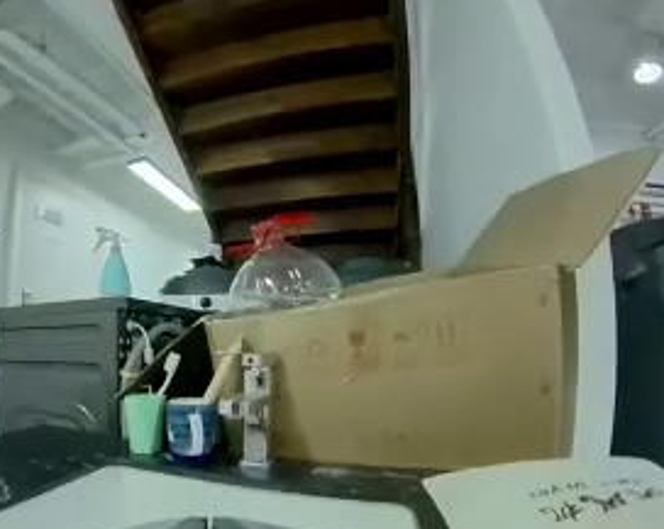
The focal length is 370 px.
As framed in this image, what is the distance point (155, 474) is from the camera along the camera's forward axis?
1.416 feet

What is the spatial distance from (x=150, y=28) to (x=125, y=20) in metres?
0.126

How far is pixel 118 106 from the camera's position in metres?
2.245

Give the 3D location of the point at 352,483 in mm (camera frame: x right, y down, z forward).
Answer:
(41, 283, 442)

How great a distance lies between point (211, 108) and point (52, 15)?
1044mm

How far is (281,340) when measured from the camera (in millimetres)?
549

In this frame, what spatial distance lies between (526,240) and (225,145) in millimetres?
1850

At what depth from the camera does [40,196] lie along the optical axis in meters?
2.243

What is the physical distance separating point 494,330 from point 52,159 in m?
3.195

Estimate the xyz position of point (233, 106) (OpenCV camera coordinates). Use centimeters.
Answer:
(-49.3, -88.2, 193.9)

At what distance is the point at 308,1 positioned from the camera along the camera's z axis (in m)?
1.598

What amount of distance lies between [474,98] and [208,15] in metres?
1.203

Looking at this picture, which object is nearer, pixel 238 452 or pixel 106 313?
pixel 238 452

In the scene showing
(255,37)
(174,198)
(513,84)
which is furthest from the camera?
(174,198)

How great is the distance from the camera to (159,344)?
81.6 centimetres

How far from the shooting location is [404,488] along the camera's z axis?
0.436m

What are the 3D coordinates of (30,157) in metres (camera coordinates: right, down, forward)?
(-2.168, -0.933, 2.160)

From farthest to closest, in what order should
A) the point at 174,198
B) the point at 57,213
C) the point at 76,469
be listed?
the point at 174,198, the point at 57,213, the point at 76,469

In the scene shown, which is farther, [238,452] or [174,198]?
[174,198]

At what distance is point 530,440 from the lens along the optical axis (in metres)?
0.503

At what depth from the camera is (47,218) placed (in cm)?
230.4

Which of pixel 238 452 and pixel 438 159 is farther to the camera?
pixel 438 159

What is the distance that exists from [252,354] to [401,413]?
0.232m
